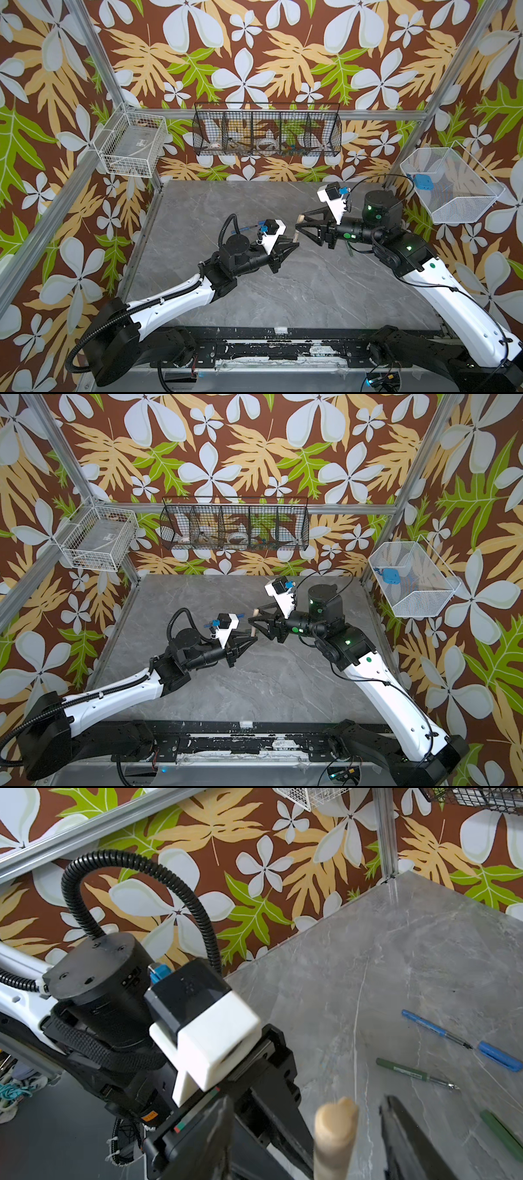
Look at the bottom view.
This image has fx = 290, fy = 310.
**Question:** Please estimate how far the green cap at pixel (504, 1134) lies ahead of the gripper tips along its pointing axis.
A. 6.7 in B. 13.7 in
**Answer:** A

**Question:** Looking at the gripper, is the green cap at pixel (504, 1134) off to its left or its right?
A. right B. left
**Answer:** A

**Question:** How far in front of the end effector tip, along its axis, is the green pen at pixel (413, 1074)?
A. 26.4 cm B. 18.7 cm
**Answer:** A

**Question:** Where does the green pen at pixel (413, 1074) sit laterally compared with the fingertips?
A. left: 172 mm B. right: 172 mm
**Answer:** B

